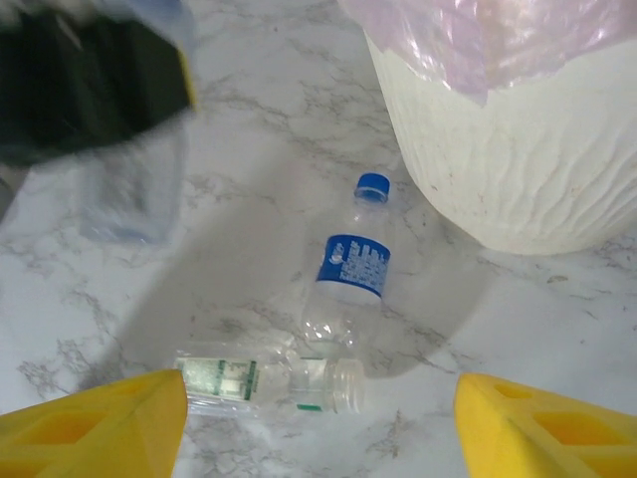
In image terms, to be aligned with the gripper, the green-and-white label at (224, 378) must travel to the right.
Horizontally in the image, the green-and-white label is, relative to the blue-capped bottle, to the left.
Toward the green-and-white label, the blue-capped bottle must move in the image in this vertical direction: down.
